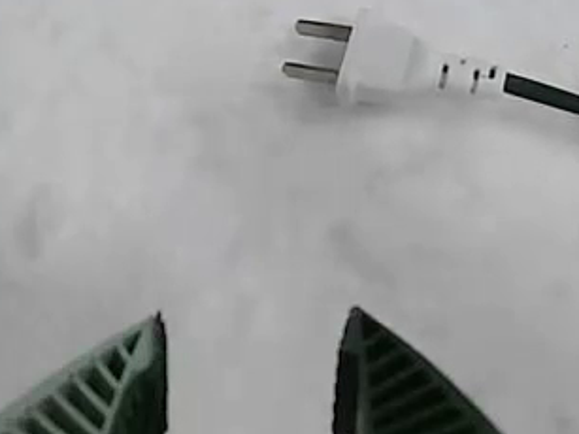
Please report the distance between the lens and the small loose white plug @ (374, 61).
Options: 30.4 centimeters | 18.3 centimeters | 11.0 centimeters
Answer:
18.3 centimeters
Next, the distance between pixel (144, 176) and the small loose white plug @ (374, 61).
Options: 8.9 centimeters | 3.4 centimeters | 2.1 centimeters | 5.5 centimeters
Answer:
5.5 centimeters
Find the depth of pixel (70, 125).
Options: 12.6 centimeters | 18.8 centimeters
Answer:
18.8 centimeters
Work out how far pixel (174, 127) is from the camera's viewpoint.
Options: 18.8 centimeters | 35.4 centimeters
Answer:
18.8 centimeters
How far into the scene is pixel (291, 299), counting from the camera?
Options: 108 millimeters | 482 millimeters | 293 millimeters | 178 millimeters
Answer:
178 millimeters
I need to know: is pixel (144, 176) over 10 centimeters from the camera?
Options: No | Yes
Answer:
Yes
